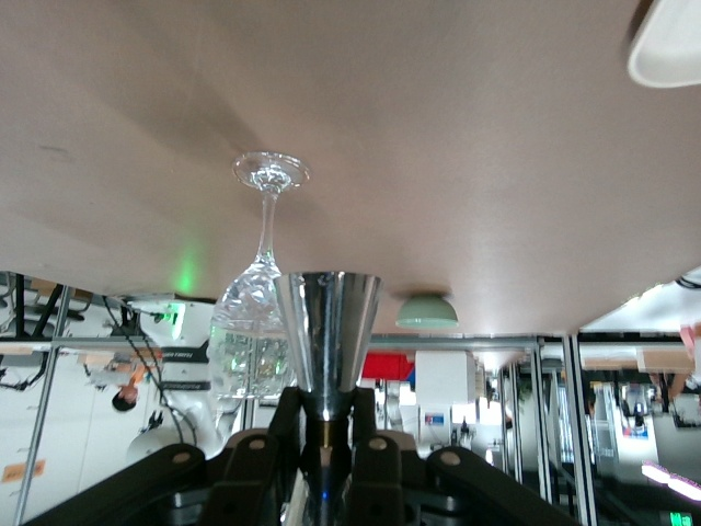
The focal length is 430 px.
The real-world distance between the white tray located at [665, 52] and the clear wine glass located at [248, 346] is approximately 32.8 cm.
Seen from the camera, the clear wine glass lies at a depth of 33.5 cm.
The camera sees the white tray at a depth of 23.0 cm.
